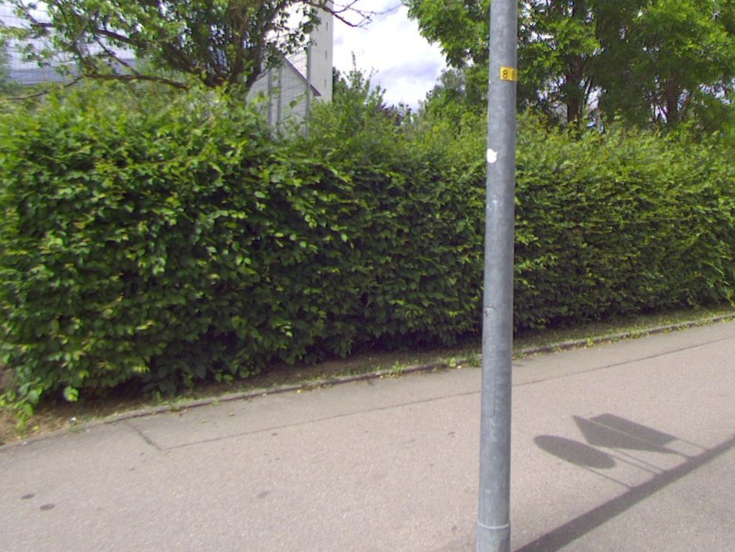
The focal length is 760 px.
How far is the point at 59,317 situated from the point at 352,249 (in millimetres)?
2096

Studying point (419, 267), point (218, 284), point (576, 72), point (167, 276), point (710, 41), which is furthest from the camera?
point (576, 72)

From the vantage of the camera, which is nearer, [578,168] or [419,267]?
[419,267]

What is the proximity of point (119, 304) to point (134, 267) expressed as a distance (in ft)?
0.79

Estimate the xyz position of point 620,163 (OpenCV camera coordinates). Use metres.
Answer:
(2.85, -1.20, 8.28)

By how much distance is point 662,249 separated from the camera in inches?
339

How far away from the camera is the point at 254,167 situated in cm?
542

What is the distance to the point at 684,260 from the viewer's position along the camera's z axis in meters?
8.91

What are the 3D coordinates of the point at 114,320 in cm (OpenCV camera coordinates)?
(-159, 26, 505)

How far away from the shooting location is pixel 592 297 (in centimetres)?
800

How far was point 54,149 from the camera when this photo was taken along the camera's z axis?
4.94m

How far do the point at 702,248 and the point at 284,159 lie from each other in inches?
231

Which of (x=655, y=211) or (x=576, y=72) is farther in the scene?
(x=576, y=72)

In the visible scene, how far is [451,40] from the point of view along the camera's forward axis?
35.3ft

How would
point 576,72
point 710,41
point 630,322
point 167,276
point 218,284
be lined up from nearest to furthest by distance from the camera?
point 167,276 → point 218,284 → point 630,322 → point 710,41 → point 576,72

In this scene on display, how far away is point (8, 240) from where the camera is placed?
4811 millimetres

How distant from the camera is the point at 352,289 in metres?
6.01

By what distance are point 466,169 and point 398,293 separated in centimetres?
125

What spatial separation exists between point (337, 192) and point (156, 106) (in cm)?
144

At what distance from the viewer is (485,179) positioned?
22.4ft

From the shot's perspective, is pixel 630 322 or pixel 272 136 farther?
pixel 630 322

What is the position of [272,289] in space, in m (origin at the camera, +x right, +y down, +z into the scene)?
(-0.68, 0.09, 5.68)

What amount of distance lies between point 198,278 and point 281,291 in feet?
2.18
